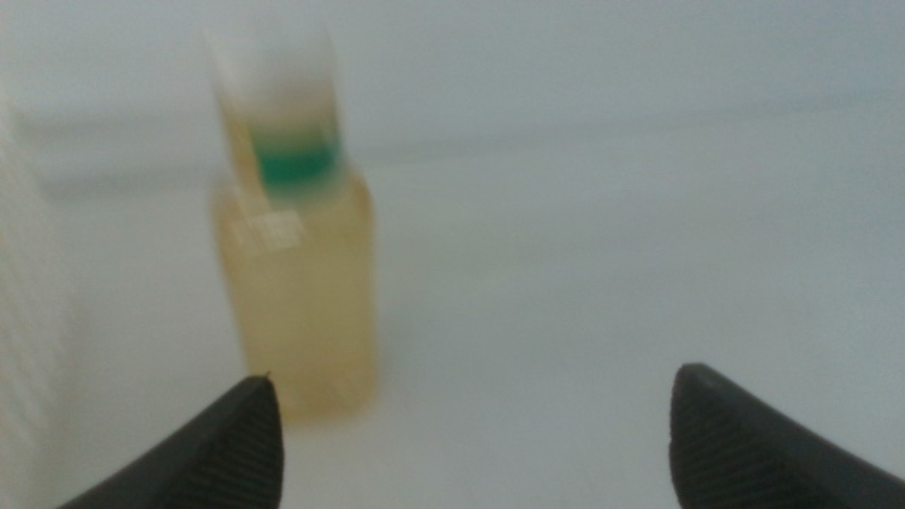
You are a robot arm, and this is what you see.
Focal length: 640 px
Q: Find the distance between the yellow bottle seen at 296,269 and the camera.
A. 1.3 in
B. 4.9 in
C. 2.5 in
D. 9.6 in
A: D
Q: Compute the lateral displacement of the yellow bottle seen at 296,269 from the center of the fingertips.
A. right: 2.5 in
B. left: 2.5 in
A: B
